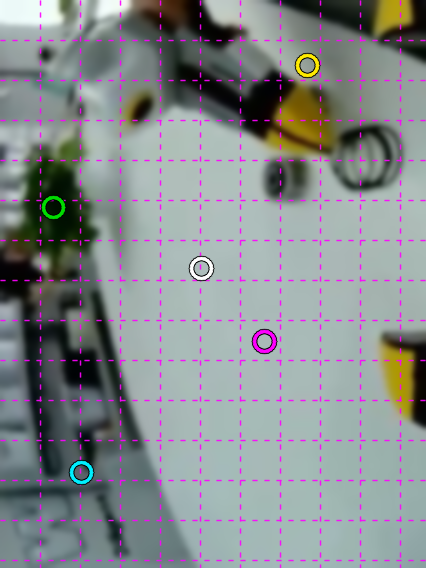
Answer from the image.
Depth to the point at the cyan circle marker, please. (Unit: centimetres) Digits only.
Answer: 215
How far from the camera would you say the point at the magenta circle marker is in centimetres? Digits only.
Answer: 38
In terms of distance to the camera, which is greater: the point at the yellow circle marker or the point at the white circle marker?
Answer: point at the white circle marker
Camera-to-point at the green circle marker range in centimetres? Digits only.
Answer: 82
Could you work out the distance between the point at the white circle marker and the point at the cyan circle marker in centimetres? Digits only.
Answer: 235
